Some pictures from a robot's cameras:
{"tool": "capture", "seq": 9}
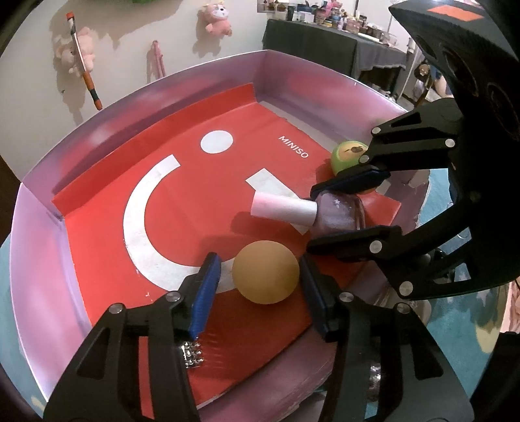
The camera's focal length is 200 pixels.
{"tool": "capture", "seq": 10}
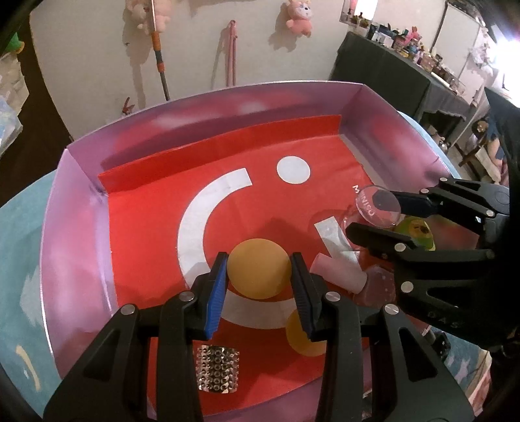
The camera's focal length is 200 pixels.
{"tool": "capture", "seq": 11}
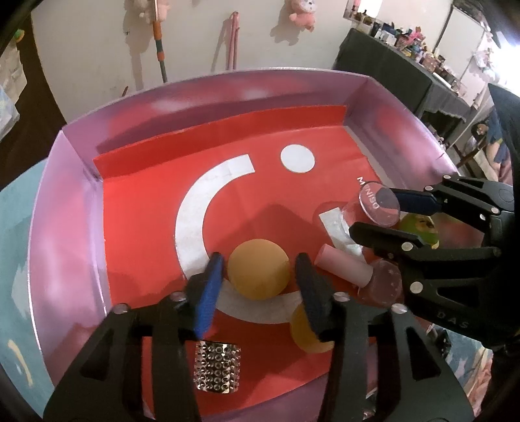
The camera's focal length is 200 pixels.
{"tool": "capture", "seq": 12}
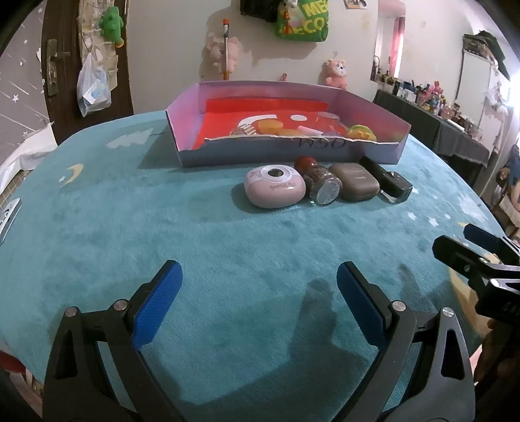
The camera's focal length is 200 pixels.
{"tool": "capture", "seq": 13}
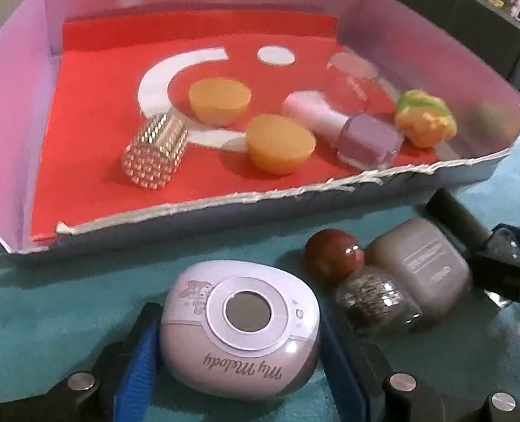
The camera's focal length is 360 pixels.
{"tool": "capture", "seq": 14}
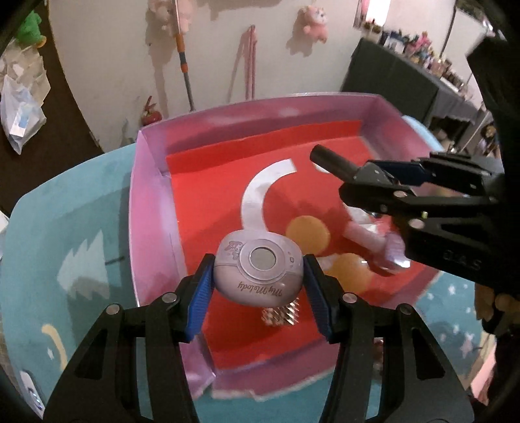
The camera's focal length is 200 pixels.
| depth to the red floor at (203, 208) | 19 cm. |
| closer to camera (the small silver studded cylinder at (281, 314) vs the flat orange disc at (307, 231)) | The small silver studded cylinder. |
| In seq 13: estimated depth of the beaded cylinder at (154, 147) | 15 cm. |
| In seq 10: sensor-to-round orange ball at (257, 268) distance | 11 cm. |
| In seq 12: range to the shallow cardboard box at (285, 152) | 21 cm. |
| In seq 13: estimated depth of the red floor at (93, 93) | 21 cm. |
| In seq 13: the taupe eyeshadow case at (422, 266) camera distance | 14 cm. |
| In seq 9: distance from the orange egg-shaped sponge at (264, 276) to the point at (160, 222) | 9 cm. |
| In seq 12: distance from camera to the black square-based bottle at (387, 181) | 18 cm. |
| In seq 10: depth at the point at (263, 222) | 16 cm. |
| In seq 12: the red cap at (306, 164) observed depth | 18 cm. |
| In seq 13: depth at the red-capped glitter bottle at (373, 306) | 12 cm. |
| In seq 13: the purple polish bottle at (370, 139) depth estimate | 20 cm. |
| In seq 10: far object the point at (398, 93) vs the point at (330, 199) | The point at (398, 93). |
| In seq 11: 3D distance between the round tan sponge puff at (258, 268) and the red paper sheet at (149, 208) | 9 cm. |
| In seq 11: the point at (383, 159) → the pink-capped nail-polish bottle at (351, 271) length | 15 cm. |
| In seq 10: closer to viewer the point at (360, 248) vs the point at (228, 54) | The point at (360, 248). |
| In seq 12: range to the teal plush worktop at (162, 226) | 15 cm. |
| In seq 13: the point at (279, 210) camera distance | 15 cm. |
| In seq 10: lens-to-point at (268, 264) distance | 11 cm. |
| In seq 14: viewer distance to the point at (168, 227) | 18 cm. |
